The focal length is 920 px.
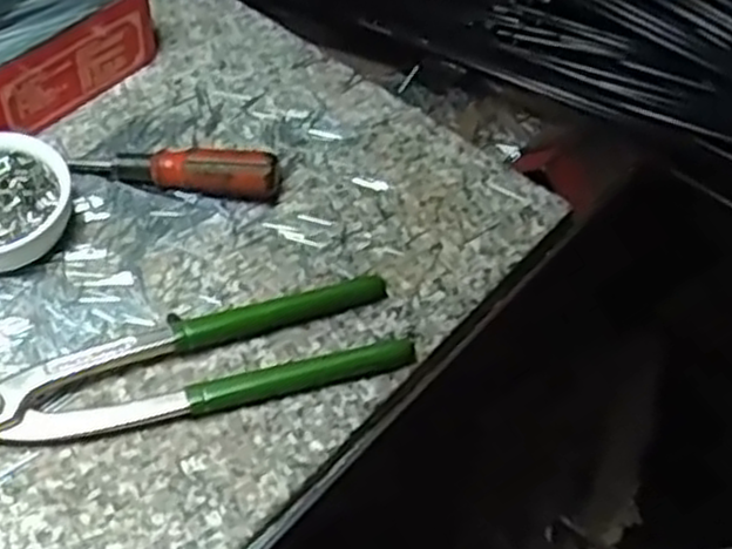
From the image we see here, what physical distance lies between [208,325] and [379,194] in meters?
0.125

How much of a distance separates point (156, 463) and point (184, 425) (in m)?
0.021

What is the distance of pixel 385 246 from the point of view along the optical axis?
0.451 m

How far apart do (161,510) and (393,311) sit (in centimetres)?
13.9

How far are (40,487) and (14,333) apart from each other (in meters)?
0.076

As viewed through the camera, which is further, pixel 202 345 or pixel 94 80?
pixel 94 80

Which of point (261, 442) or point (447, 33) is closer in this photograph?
point (261, 442)

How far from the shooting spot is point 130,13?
19.22 inches

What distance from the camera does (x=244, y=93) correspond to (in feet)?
1.680

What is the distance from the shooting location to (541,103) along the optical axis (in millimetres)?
551

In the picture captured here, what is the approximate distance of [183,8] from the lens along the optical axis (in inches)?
21.81

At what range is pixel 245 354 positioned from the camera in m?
0.404

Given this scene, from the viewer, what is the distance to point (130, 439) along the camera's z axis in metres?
0.374

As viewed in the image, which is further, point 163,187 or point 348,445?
point 163,187

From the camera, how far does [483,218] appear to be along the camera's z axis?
0.468m

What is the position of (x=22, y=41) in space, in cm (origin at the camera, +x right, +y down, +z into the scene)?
(-18.5, -12.6, 48.8)

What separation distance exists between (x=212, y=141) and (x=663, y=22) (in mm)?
256

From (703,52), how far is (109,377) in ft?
1.163

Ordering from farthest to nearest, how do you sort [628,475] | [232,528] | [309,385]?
[628,475]
[309,385]
[232,528]

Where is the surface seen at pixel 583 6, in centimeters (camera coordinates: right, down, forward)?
(12.4, -15.3, 53.2)

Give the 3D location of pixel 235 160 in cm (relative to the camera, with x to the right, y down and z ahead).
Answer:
(-6.4, -5.6, 44.8)

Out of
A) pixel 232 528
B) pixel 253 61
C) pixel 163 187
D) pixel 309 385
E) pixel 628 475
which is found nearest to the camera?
pixel 232 528

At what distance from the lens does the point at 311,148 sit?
0.488m
